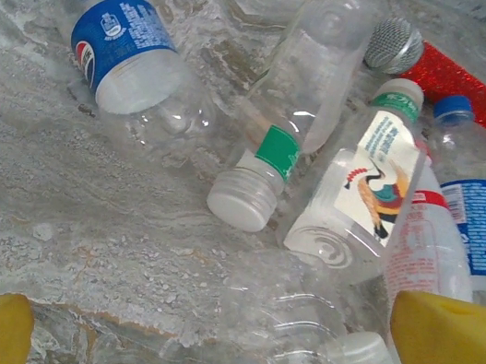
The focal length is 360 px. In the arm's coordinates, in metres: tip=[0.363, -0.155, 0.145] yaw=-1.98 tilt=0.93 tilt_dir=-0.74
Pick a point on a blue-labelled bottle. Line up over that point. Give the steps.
Blue-labelled bottle: pixel (127, 53)
Where the gripper would land: (120, 326)
Offset right in the image ≈ -0.021 m
Offset up in the image ≈ 0.133 m
Image right, in the arm's axes = (cos(yaw), sin(yaw)) = (cos(-1.98), sin(-1.98)) = (-0.398, -0.917)
Image up, in the arm's axes = (-sin(yaw), cos(yaw)) = (0.917, -0.398)
Move = offset right * image right + offset up * image up = -0.021 * (-0.398, -0.917) + 0.133 * (0.917, -0.398) = (0.130, -0.034) m
Target = tip + move = (0.363, -0.155) + (0.130, -0.034) = (0.493, -0.189) m
Distance to move = sqrt(0.130^2 + (-0.034)^2) = 0.134 m
Lined up already (within 0.02 m)? 0.134 >= 0.02, so no
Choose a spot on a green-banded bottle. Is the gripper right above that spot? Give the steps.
Green-banded bottle: pixel (283, 132)
Where the gripper would land: (120, 326)
Offset right in the image ≈ 0.080 m
Offset up in the image ≈ 0.111 m
Image right, in the arm's axes = (cos(yaw), sin(yaw)) = (cos(-1.98), sin(-1.98)) = (-0.398, -0.917)
Image up, in the arm's axes = (-sin(yaw), cos(yaw)) = (0.917, -0.398)
Move = offset right * image right + offset up * image up = 0.080 * (-0.398, -0.917) + 0.111 * (0.917, -0.398) = (0.070, -0.118) m
Target = tip + move = (0.363, -0.155) + (0.070, -0.118) = (0.433, -0.273) m
Distance to move = sqrt(0.070^2 + (-0.118)^2) = 0.137 m
Lined up (within 0.02 m)? 0.137 >= 0.02, so no
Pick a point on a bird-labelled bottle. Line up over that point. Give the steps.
Bird-labelled bottle: pixel (366, 182)
Where the gripper would land: (120, 326)
Offset right in the image ≈ 0.130 m
Offset up in the image ≈ 0.082 m
Image right, in the arm's axes = (cos(yaw), sin(yaw)) = (cos(-1.98), sin(-1.98)) = (-0.398, -0.917)
Image up, in the arm's axes = (-sin(yaw), cos(yaw)) = (0.917, -0.398)
Move = offset right * image right + offset up * image up = 0.130 * (-0.398, -0.917) + 0.082 * (0.917, -0.398) = (0.023, -0.152) m
Target = tip + move = (0.363, -0.155) + (0.023, -0.152) = (0.386, -0.307) m
Distance to move = sqrt(0.023^2 + (-0.152)^2) = 0.154 m
Lined up already (within 0.02 m)? 0.154 >= 0.02, so no
